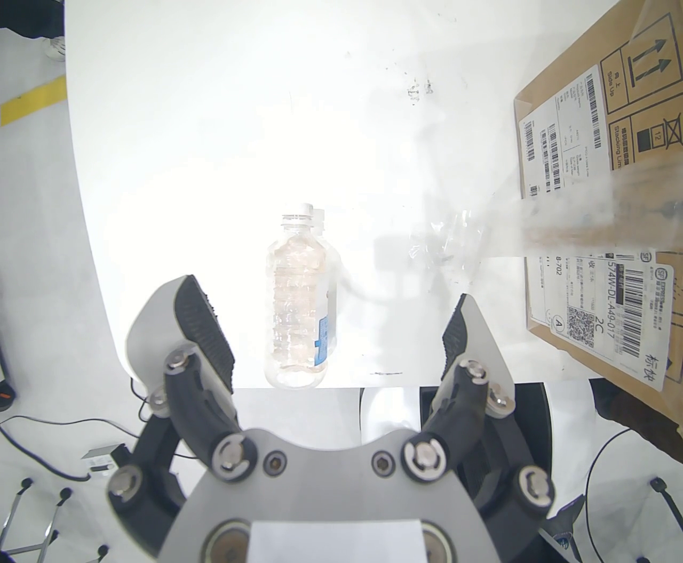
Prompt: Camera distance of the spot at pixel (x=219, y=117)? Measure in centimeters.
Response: 26.7 centimetres

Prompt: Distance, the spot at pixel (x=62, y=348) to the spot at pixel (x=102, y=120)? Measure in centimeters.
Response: 141.5 centimetres

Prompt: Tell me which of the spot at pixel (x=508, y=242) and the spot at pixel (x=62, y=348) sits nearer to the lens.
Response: the spot at pixel (x=508, y=242)

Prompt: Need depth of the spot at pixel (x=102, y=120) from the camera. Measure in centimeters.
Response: 28.2 centimetres

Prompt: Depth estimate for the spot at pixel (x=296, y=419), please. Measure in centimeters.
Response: 107.4 centimetres

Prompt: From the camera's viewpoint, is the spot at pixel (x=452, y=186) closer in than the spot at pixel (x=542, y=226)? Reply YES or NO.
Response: NO

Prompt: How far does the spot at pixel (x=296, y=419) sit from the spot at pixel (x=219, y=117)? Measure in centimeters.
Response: 110.7 centimetres

